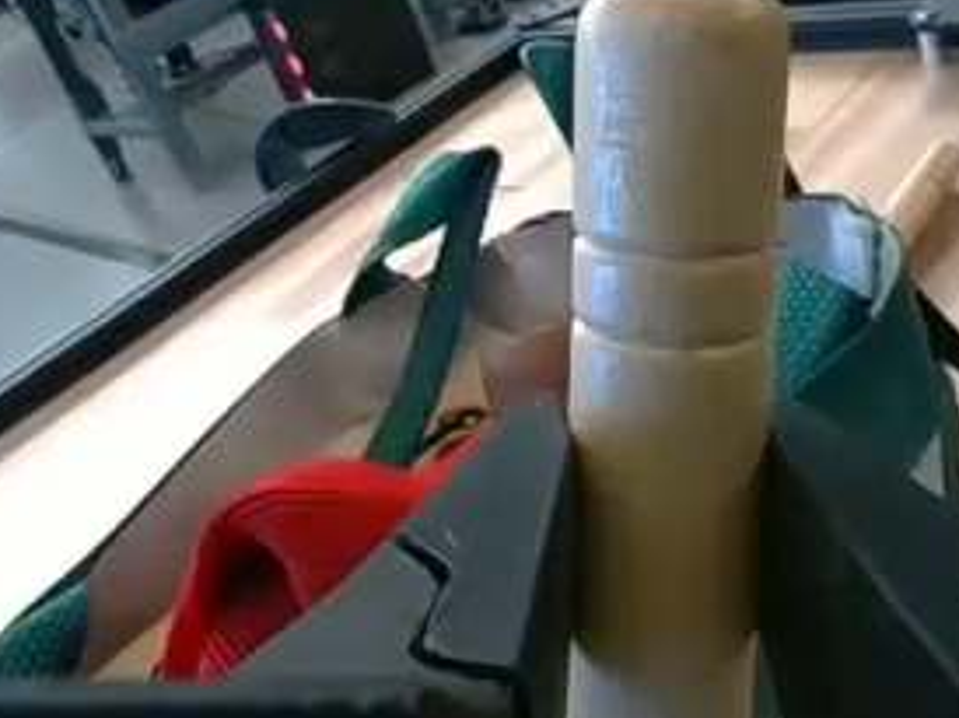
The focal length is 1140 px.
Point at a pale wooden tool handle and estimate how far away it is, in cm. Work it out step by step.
Position in the image: (680, 47)
Edge pixels: (575, 431), (764, 435)
Size in pixels = sqrt((764 - 575)^2 + (435 - 431)^2) = 189 px
Physical size ≈ 1.6 cm
Depth = focal length * physical size / size in pixels = 1140 * 1.6 / 189 = 9.7 cm
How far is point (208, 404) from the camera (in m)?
0.532
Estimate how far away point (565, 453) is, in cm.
9.2
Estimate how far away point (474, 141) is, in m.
0.721
